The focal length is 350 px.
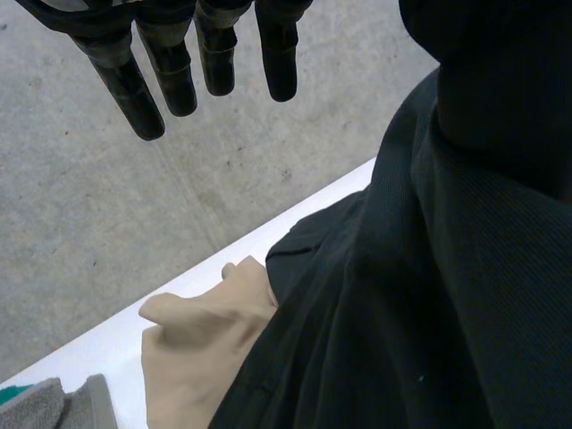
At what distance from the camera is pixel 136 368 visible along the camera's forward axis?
0.455 metres

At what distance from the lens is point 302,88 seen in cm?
77.2

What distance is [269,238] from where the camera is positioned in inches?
26.17
